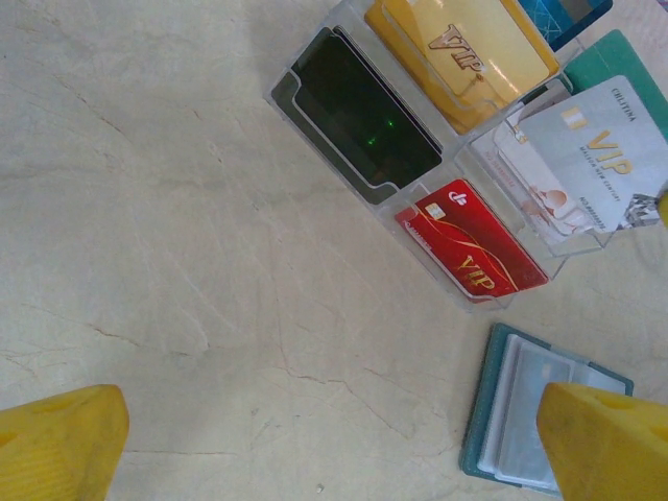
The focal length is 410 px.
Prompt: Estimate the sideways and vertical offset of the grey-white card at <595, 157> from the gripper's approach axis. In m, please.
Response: Shift 0.142 meters right and 0.023 meters up.

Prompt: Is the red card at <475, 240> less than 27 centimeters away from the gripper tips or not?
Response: Yep

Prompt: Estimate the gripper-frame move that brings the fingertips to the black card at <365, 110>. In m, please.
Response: In the gripper's own frame, the offset from the fingertips to the black card at <365, 110> is 0.020 meters right, 0.044 meters up and 0.166 meters forward.

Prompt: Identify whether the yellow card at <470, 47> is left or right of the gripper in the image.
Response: Right, judging by the image.

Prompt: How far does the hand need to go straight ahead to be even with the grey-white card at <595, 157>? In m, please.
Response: 0.149 meters.

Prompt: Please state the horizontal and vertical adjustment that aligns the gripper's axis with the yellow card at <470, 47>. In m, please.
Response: Move the gripper 0.072 meters right and 0.075 meters up.

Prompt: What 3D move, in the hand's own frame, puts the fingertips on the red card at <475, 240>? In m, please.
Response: In the tool frame, the offset from the fingertips to the red card at <475, 240> is 0.089 meters right, 0.030 meters down and 0.157 meters forward.

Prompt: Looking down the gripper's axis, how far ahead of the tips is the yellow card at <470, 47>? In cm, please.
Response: The yellow card at <470, 47>: 16.4 centimeters.

